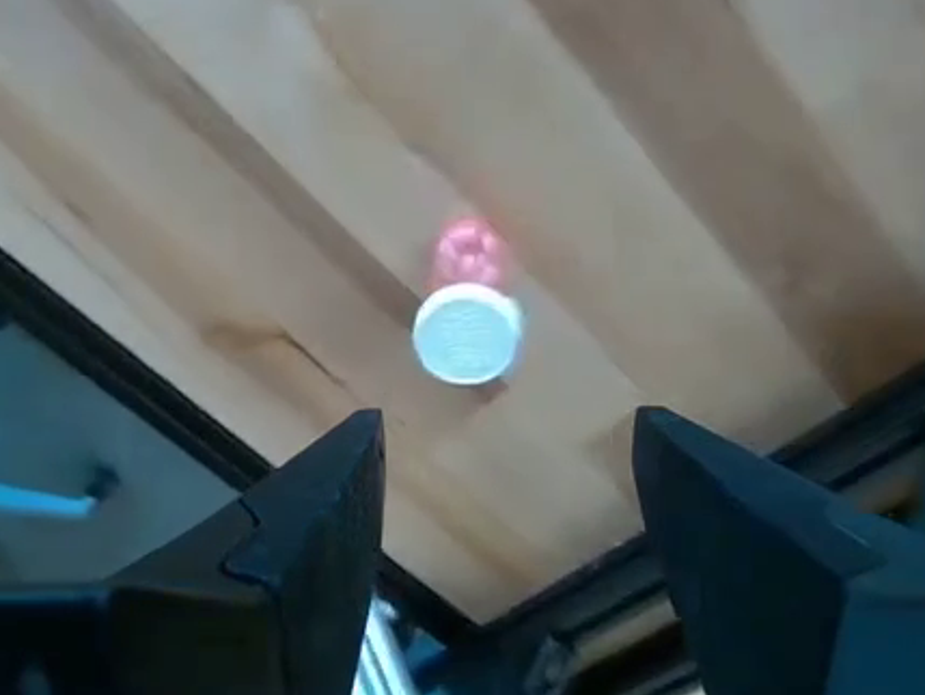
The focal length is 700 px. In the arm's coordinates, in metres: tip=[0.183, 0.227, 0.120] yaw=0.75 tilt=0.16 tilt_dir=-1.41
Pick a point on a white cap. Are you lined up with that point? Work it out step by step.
White cap: pixel (466, 333)
Where the gripper would land: (526, 177)
Error right in the image ≈ -0.014 m
Error up in the image ≈ -0.022 m
Image right, in the arm's axes = (cos(yaw), sin(yaw)) = (cos(0.75), sin(0.75)) = (0.732, 0.682)
Image up, in the arm's axes = (-sin(yaw), cos(yaw)) = (-0.682, 0.732)
Move = error right · image right + error up · image up = -0.014 · (0.732, 0.682) + (-0.022) · (-0.682, 0.732) = (0.005, -0.026) m
New position = tip + move = (0.183, 0.227) + (0.005, -0.026) = (0.188, 0.201) m
Length of the move = √(0.005² + (-0.026)²) = 0.026 m
Lined up (within 0.02 m)? 0.026 ≥ 0.02, so no
